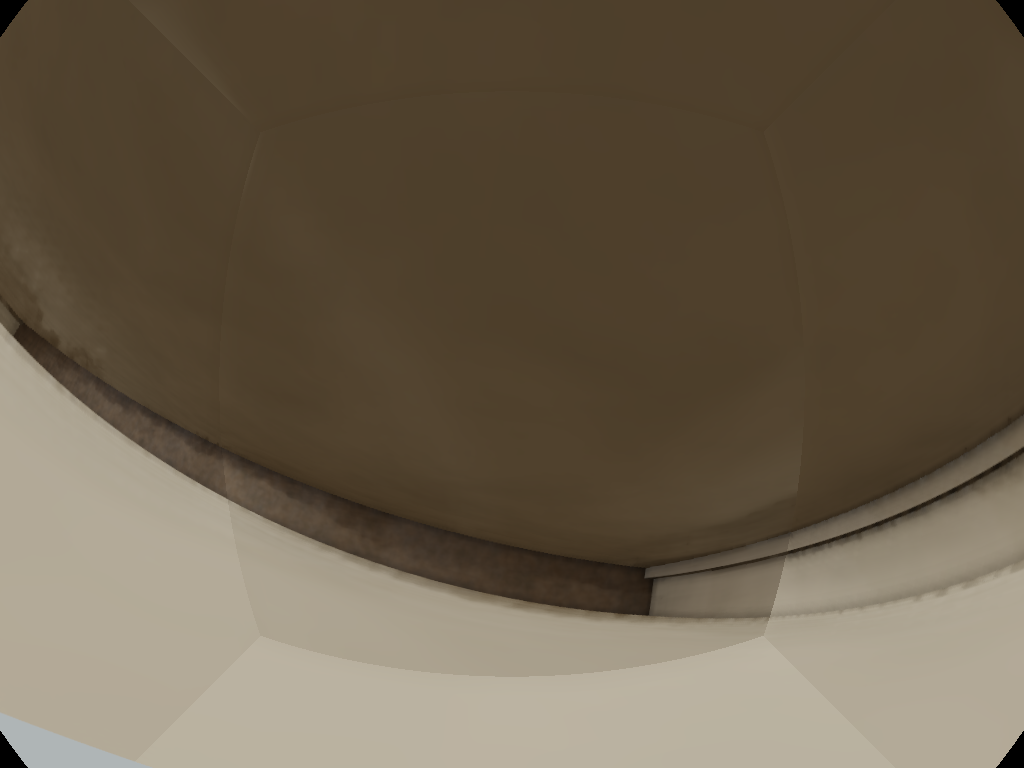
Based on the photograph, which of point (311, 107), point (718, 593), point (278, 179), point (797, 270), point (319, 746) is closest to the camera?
point (319, 746)

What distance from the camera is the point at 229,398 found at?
734 millimetres

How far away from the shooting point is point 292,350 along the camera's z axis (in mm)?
456

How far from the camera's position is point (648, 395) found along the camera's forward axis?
376 millimetres

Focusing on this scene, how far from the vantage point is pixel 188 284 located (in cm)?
36.7

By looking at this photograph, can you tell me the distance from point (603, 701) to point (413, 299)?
0.330 metres

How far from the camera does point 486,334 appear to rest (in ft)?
1.142

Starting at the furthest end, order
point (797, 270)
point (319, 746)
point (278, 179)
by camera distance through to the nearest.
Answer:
1. point (278, 179)
2. point (797, 270)
3. point (319, 746)

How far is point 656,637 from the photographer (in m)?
0.148

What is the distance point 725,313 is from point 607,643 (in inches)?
9.91

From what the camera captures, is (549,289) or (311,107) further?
(549,289)

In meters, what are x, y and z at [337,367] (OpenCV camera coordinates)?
(-0.237, -0.022, 0.467)

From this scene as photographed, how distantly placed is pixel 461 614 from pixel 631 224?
23.9cm

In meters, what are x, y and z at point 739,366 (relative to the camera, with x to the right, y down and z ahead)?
(0.213, -0.016, 0.305)

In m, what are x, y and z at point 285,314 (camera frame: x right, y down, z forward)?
(-0.272, -0.083, 0.385)

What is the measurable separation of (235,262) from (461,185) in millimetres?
290

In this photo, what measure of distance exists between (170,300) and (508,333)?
0.560 meters

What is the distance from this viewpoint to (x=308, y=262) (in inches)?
12.01

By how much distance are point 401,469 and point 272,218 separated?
2.149 feet

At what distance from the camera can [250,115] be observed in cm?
17.5

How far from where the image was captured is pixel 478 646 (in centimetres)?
6.5

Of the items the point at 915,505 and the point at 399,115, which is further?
the point at 915,505
